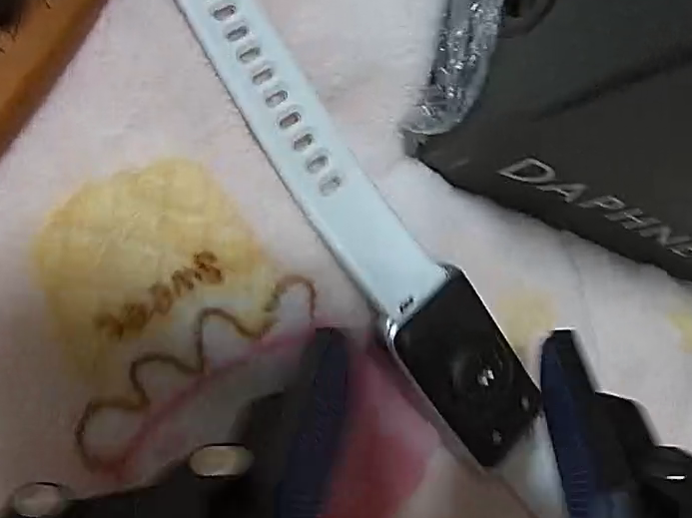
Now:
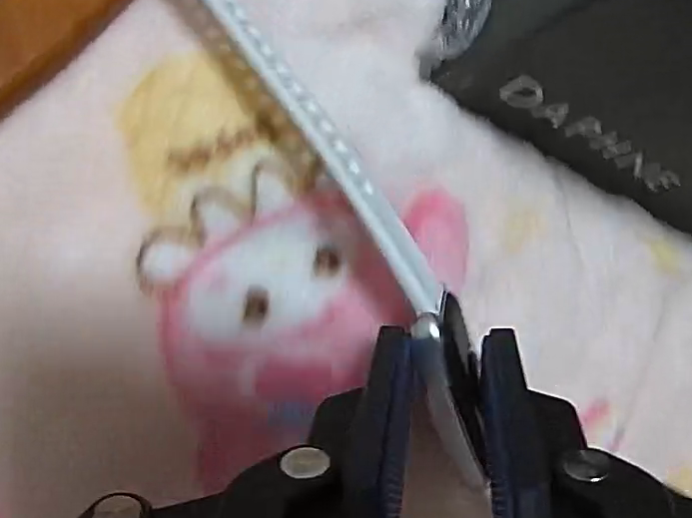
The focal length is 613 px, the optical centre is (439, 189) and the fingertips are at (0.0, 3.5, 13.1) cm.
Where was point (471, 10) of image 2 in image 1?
[464, 73]
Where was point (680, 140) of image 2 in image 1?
out of view
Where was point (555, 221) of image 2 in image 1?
[570, 309]
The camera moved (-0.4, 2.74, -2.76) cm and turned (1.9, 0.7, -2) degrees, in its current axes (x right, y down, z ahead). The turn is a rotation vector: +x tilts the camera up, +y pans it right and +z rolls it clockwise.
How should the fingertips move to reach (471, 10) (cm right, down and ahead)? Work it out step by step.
In image 1: (464, 73)
Lens distortion: small
Corrected for the turn = (464, 73) rotated by (-1.9, -0.7, 2) degrees = (460, 95)
Parallax in y = 95 - 10 = 85 px
Pixels from centre = 95 - 189 = -94 px
Depth = (focal length × move down - pixels from centre × move ahead) / parallax = (613 × 2.74 - (-94) × (-2.76)) / 85 = (1679.62 - 259.44) / 85 = 1420.18 / 85 = 16.7 cm
Right of the camera = (x - centre x) × depth / focal length = (471 - 439) × 16.7 / 613 = 0.9 cm
Down from the camera = (y - centre y) × depth / focal length = (10 - 189) × 16.7 / 613 = -4.9 cm
From the fingertips = (right, down, depth) - fingertips = (0.9, -4.9, 16.7) - (0.0, 3.5, 13.1) = (0.9, -8.4, 3.6) cm
Would closing now pinch that exact spot? no
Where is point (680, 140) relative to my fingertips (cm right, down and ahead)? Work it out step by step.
In image 1: out of view, so can't triangulate
Depth by eye ≈ 16.4 cm
Right of the camera ≈ 6.8 cm
Down from the camera ≈ -1.4 cm
From the fingertips = (right, down, depth) - fingertips = (6.8, -1.4, 16.4) - (0.0, 3.5, 13.1) = (6.8, -4.9, 3.3) cm
Would closing now pinch that exact spot? no
